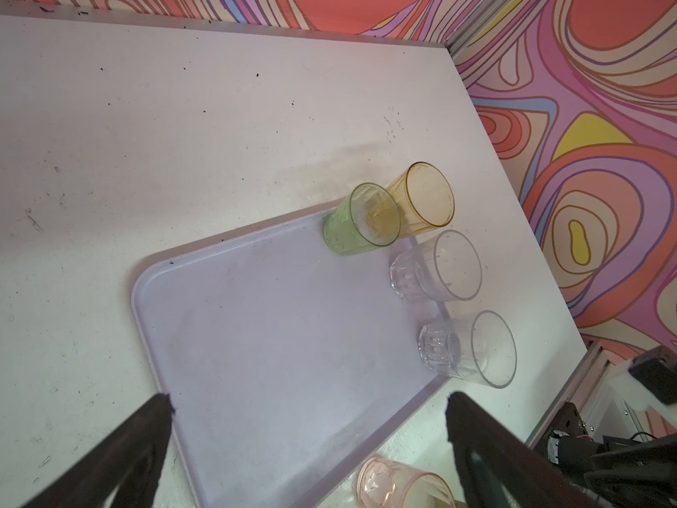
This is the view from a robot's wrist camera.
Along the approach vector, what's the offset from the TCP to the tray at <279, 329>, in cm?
19.0 cm forward.
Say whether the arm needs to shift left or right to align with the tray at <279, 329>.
The tray at <279, 329>? left.
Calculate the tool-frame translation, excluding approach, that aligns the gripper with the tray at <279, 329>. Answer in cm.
Go 3.0 cm left and 13.3 cm down.
